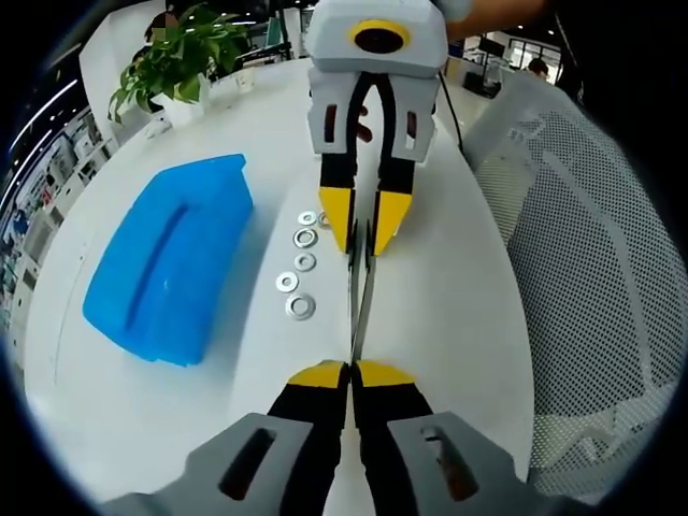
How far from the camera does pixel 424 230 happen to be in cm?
17.7

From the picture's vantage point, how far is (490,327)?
0.129m

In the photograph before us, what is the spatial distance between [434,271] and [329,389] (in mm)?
112

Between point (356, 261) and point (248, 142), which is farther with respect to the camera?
point (248, 142)

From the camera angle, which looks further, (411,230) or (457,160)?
(457,160)

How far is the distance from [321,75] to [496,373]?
0.221m

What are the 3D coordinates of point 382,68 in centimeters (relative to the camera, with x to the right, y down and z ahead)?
(2.0, -11.1, 9.7)

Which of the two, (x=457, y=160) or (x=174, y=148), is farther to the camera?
(x=174, y=148)

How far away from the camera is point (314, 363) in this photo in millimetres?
121

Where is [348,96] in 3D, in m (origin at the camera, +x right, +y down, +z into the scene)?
(0.000, -0.102, 0.116)

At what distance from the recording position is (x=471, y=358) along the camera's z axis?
11.9cm

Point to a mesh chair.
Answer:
[603,268]

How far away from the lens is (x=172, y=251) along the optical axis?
168mm

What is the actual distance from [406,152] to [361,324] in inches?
4.32

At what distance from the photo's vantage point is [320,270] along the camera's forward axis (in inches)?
6.20

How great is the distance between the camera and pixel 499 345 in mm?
121

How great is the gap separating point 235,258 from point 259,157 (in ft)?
0.513

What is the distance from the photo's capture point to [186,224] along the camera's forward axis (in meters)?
0.187
